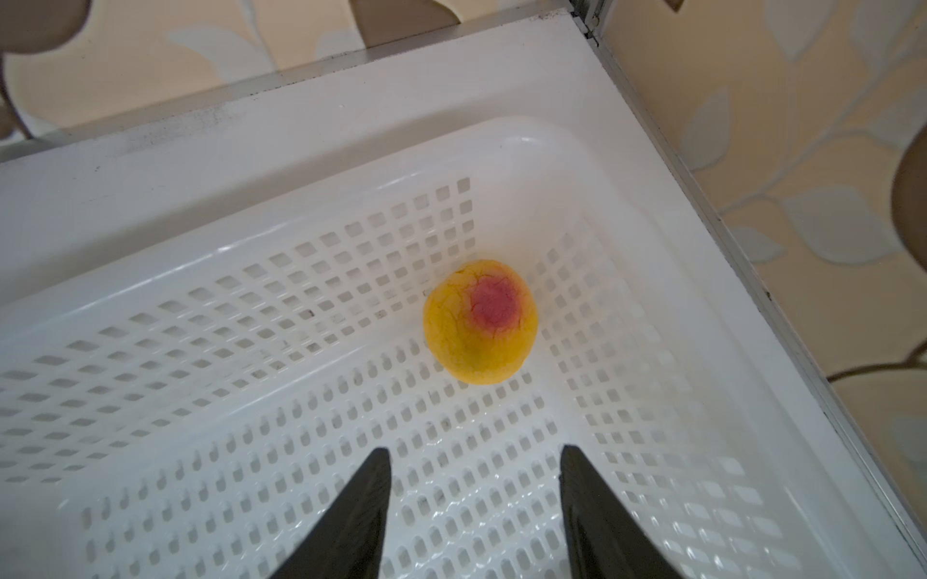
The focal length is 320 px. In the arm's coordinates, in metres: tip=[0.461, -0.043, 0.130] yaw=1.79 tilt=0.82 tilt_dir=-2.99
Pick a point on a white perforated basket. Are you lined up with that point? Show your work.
White perforated basket: pixel (210, 375)
Spot straight below the gripper: (460, 436)
Error right in the picture ≈ -0.129 m
Error up in the picture ≈ 0.031 m
Picture right, in the arm's axes = (cos(yaw), sin(yaw)) = (cos(1.79), sin(1.79)) = (-0.217, 0.976)
Picture up, in the arm's axes = (-sin(yaw), cos(yaw)) = (-0.976, -0.217)
Move = error right × picture right + error up × picture up = -0.129 × (-0.217, 0.976) + 0.031 × (-0.976, -0.217) = (-0.002, -0.133) m
New position = tip + move = (0.461, -0.043) + (-0.002, -0.133) = (0.459, -0.176) m
Length of the move = √((-0.002)² + (-0.133)²) = 0.133 m
Lined up (within 0.02 m)? 0.133 ≥ 0.02, so no
